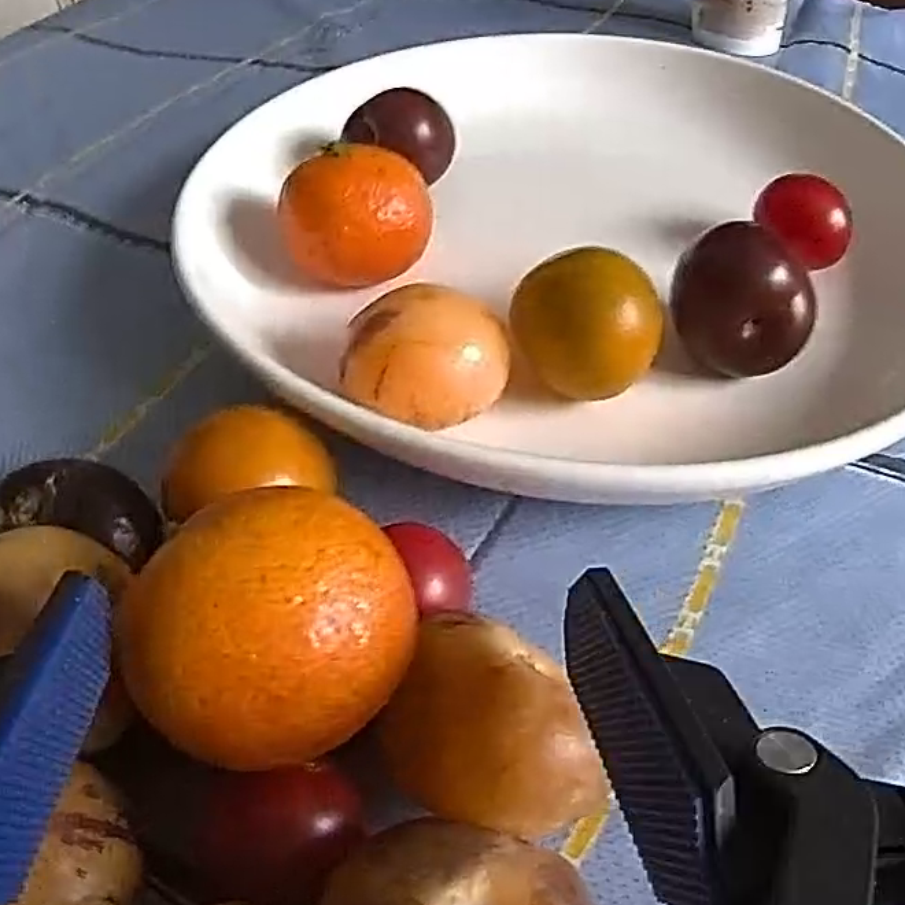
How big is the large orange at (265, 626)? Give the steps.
Actual size ≈ 4.1 cm
Opposite edges: (171, 532), (365, 725)
Size in the image = √((365 − 171)² + (725 − 532)²) = 274 px
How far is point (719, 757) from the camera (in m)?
0.072
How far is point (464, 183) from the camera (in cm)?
31.0
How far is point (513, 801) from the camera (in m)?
0.119
